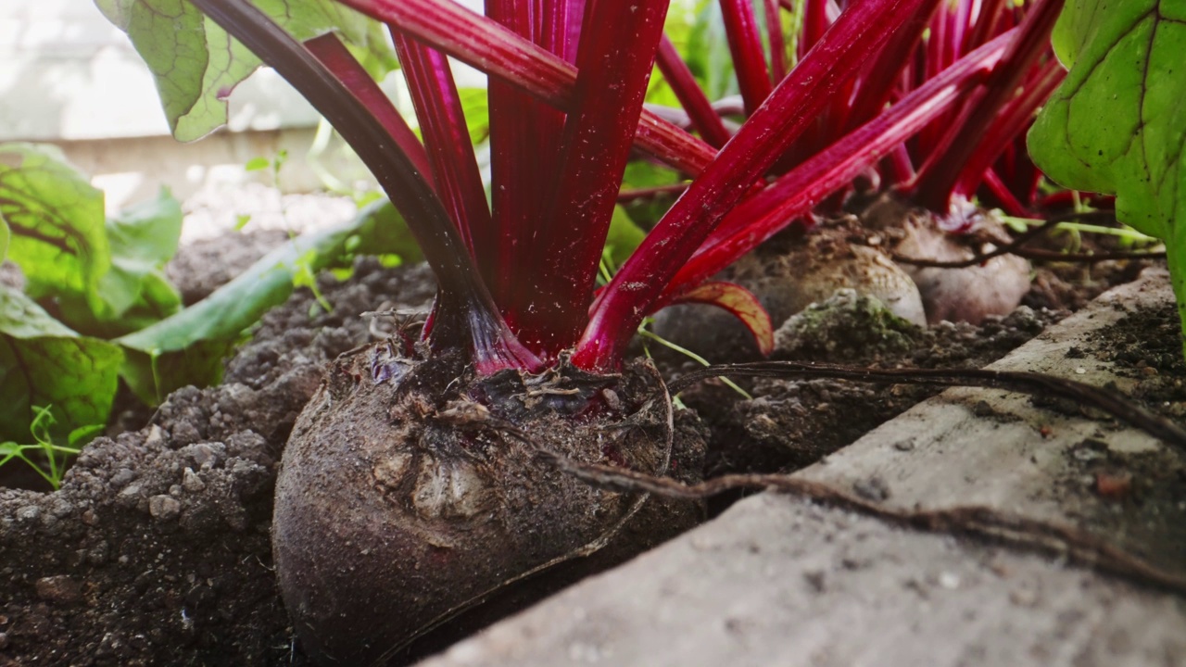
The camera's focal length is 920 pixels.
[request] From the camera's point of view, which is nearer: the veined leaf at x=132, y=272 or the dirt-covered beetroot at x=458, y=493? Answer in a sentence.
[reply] The dirt-covered beetroot is the nearer one.
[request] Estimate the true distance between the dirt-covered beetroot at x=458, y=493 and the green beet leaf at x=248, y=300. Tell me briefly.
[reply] ~15.7 cm
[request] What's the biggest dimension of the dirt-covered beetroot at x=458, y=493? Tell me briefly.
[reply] Roughly 8.8 cm.
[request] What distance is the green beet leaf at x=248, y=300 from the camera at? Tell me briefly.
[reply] 30.8 cm or so.
